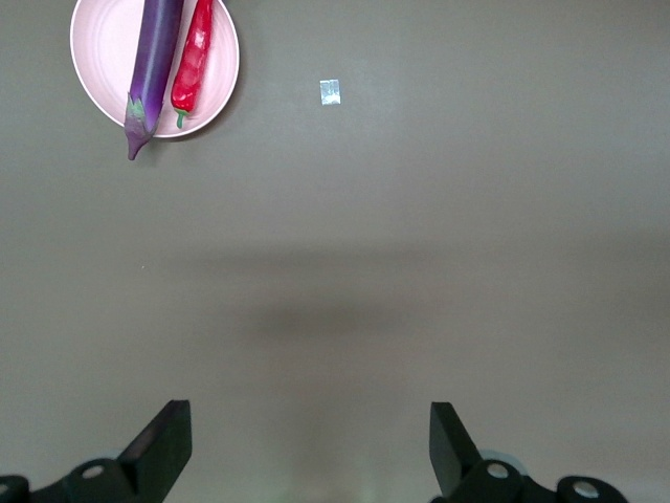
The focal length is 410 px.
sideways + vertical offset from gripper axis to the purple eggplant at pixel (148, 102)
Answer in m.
left by 0.21, then up by 0.21
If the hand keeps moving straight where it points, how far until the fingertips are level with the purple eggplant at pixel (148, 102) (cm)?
32
